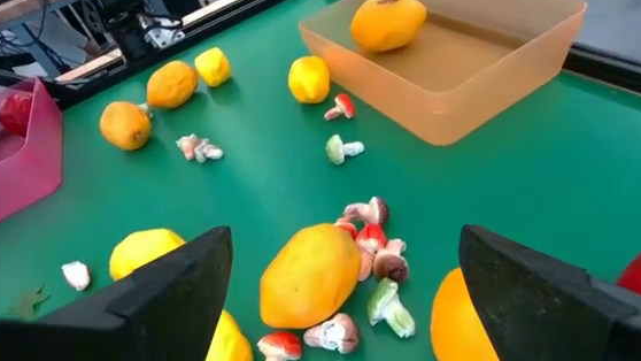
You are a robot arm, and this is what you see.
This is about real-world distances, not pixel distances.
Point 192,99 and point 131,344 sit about 532 mm from each other.
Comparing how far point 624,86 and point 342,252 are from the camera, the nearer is point 342,252.
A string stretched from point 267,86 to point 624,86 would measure 395 mm.
